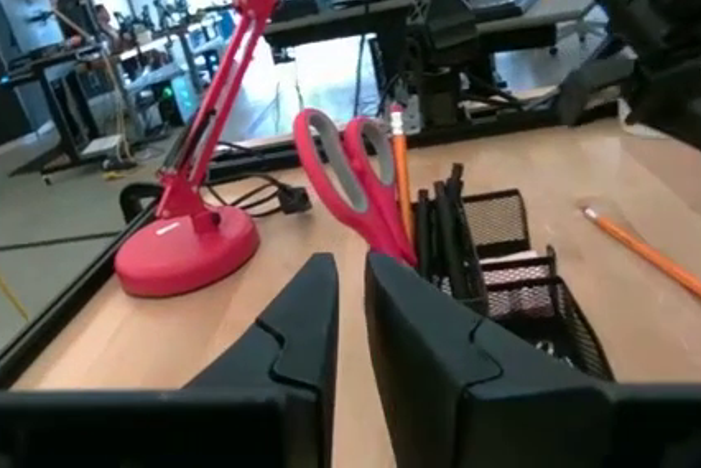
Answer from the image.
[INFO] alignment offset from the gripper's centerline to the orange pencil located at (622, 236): 234 millimeters right and 122 millimeters down
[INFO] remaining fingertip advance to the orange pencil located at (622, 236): 263 millimeters
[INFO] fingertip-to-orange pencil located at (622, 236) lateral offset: 234 millimeters right
